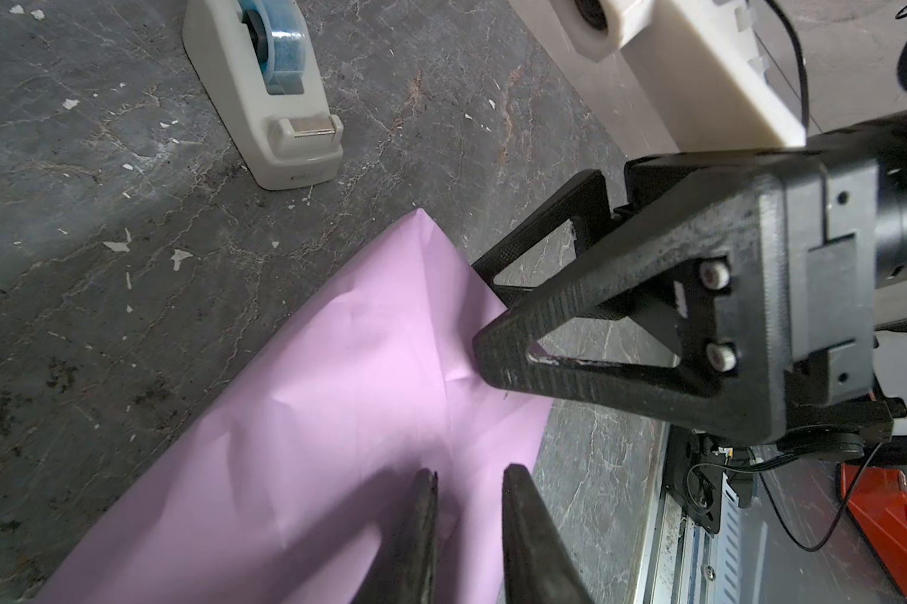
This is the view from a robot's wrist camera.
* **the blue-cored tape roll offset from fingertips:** left: 10.5 cm; up: 11.0 cm; forward: 18.7 cm
